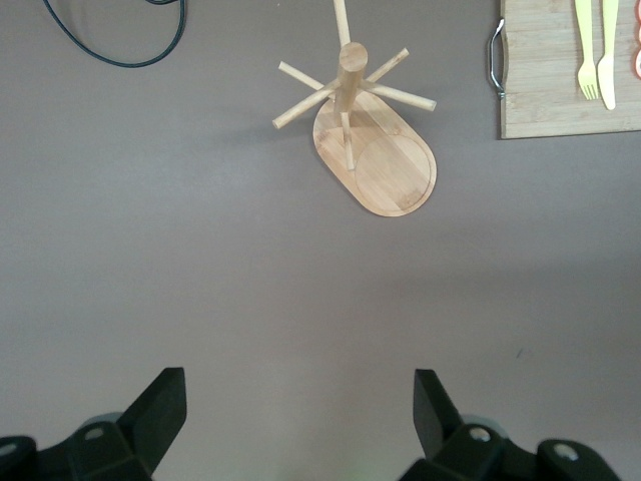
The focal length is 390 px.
Input: Work out which of the spot at pixel (620, 104) and the spot at pixel (82, 418) is closer to the camera.
Output: spot at pixel (620, 104)
Input: Roughly how far is the spot at pixel (571, 338) from the spot at pixel (315, 425) in the actual scene (cm)?
Output: 46.3
Input: 30 cm: is the spot at pixel (538, 329) farther than that from the camera? Yes or no?
Output: Yes.
Input: Now find how far the spot at pixel (171, 148) is from the spot at pixel (82, 418). Report lengths in cm.
Output: 50.0
